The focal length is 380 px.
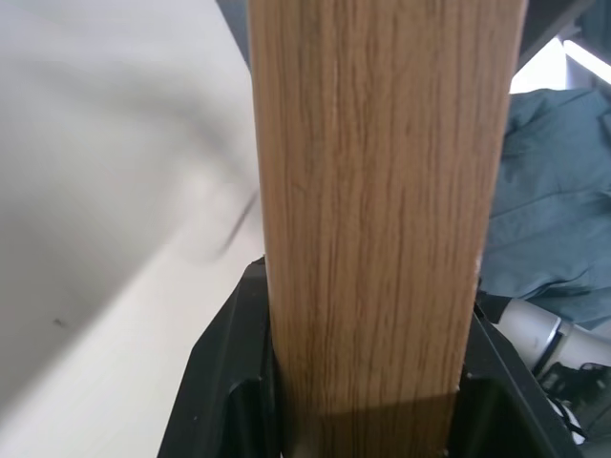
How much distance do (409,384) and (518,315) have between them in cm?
32.6

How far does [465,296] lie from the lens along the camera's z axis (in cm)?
5.8

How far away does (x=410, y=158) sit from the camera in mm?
54

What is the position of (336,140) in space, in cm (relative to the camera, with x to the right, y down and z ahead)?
(0.4, -1.3, 5.3)

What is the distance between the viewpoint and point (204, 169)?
40.4 centimetres

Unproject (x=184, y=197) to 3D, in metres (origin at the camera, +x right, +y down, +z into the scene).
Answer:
(-0.113, -0.030, 0.353)

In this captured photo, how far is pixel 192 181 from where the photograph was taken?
0.375 meters

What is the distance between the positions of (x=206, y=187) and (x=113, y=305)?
18.2 centimetres

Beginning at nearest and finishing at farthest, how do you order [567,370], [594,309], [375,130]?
[375,130], [567,370], [594,309]

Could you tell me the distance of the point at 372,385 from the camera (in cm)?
6.0

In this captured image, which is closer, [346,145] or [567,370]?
[346,145]

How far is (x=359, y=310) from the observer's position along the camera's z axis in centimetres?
5.8

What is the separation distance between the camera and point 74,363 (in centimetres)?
20.5

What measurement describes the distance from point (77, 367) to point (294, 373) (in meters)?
0.197

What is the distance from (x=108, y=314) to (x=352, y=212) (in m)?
0.229

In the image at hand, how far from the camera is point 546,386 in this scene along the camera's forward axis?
0.286 m

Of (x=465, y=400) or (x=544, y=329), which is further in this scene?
(x=544, y=329)

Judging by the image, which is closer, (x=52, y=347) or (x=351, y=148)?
(x=351, y=148)

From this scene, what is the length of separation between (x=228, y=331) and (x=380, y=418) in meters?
0.030

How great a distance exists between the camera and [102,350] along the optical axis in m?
0.222

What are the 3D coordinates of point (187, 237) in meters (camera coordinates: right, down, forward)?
(-0.105, 0.006, 0.336)

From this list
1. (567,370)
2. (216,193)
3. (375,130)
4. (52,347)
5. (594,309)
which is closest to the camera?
(375,130)
